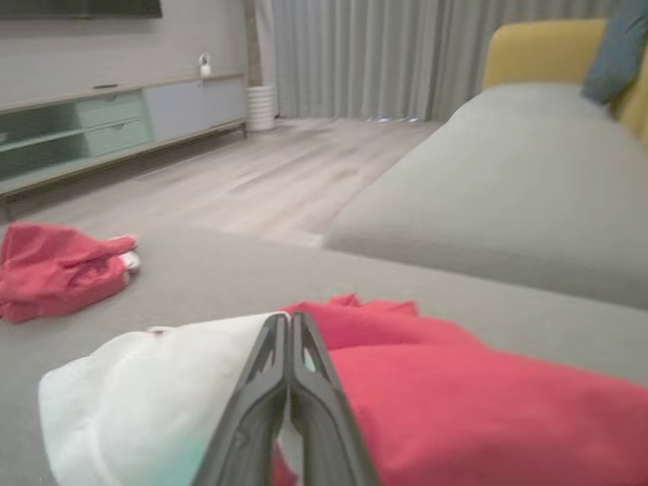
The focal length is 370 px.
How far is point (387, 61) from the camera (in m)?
3.32
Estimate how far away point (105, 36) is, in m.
2.29
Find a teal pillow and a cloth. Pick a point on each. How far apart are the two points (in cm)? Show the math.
Teal pillow: pixel (614, 71), depth ≈ 128.0 cm
Cloth: pixel (66, 269), depth ≈ 37.5 cm
Offset across the image ≈ 160.3 cm
Depth offset = 128.0 − 37.5 = 90.5 cm
Total distance = √(offset across the image² + depth offset²) = √(160.3² + 90.5²) = 184.1 cm
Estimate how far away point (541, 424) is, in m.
0.12
